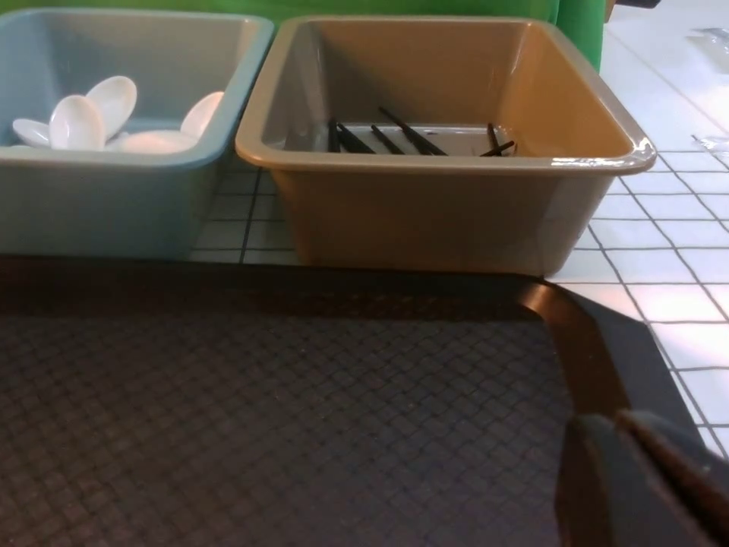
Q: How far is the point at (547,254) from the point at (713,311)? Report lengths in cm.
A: roughly 10.0 centimeters
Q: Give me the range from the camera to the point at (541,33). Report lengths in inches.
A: The depth is 22.6 inches.
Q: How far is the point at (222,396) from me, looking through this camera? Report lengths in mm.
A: Estimated at 332 millimeters.
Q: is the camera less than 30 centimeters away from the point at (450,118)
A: No.
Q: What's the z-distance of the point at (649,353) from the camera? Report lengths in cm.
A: That's 31.9 centimeters.
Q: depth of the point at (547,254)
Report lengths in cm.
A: 42.1 centimeters.
